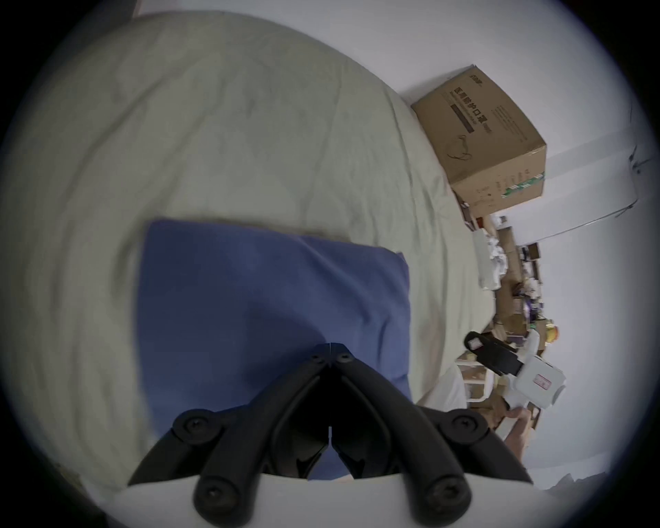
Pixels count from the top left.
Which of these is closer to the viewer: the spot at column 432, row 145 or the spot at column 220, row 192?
The spot at column 220, row 192.
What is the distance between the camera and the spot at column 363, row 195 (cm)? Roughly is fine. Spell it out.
Twenty-six centimetres.
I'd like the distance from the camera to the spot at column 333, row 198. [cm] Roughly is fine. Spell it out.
Twenty-two centimetres.
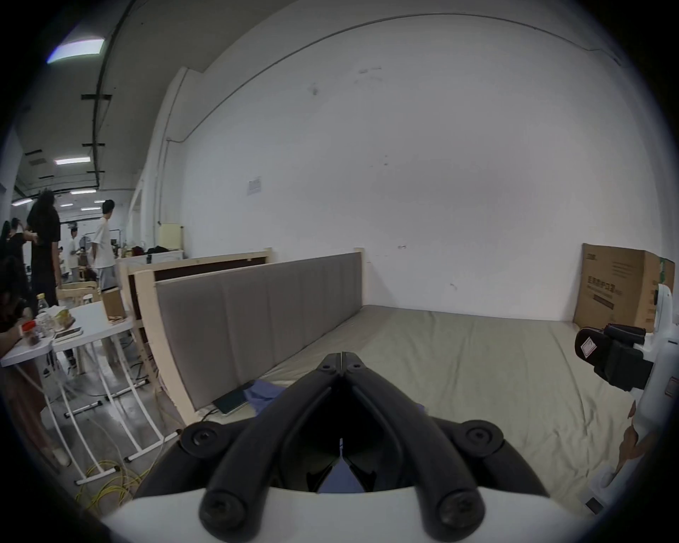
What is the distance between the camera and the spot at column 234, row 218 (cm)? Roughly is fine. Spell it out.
One hundred ninety-six centimetres.
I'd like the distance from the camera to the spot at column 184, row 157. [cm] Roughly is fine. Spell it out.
Two hundred seventy-nine centimetres.
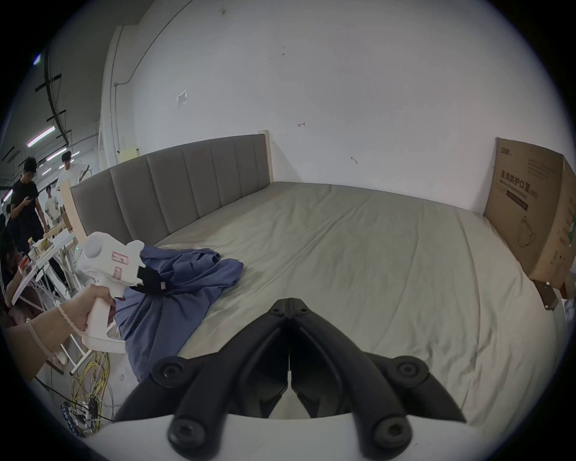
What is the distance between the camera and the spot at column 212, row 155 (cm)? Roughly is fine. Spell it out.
Seventy-three centimetres.
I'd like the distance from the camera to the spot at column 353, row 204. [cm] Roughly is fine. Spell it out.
Seventy-two centimetres.
